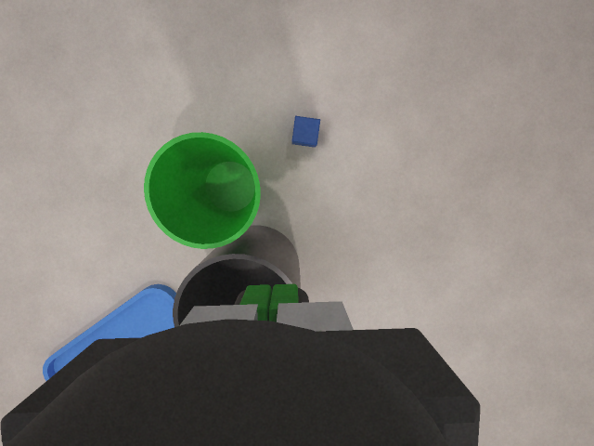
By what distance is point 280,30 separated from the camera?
25.2 cm

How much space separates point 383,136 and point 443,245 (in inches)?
4.45

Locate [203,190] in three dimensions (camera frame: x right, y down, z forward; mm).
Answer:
(-79, -28, 263)

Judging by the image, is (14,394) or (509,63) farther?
(14,394)

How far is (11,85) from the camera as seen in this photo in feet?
0.84

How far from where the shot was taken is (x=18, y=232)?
276 millimetres

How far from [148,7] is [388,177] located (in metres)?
0.24

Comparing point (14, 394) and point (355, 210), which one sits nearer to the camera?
point (355, 210)

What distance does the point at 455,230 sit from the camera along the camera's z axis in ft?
0.92

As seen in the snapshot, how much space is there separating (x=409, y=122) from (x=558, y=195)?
15.0cm

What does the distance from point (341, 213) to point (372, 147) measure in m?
0.06

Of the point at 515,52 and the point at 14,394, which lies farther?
the point at 14,394

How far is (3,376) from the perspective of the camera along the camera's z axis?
0.30 metres

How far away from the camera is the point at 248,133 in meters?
0.27

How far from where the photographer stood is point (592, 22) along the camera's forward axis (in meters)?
0.25

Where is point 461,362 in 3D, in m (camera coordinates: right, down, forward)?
(0.160, 0.136, 0.300)

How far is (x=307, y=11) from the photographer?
250 millimetres

